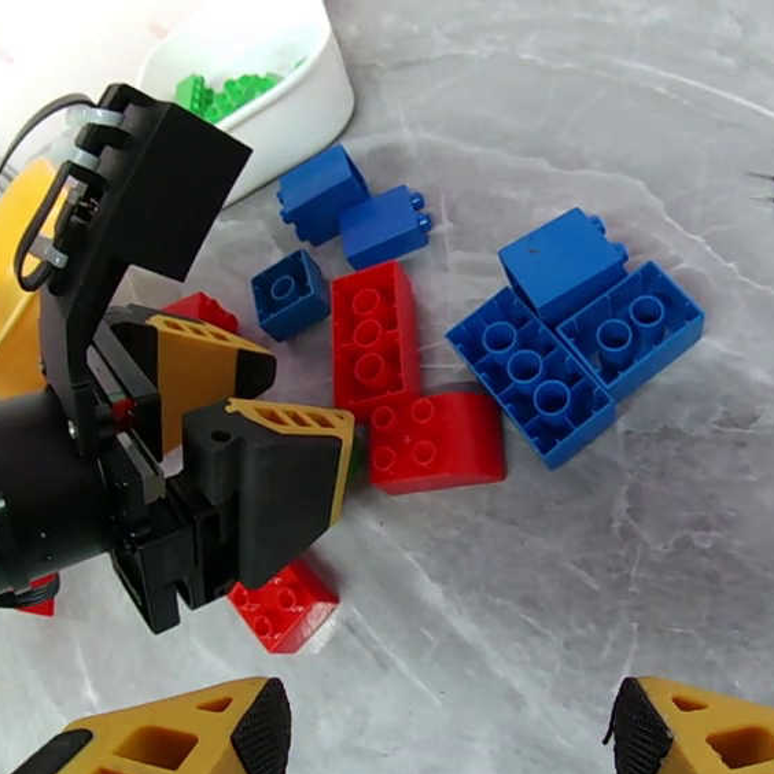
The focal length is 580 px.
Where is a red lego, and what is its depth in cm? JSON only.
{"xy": [439, 441], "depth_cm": 21.2}
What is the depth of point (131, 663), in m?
0.248
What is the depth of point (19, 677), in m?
0.275
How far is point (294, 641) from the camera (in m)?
0.215
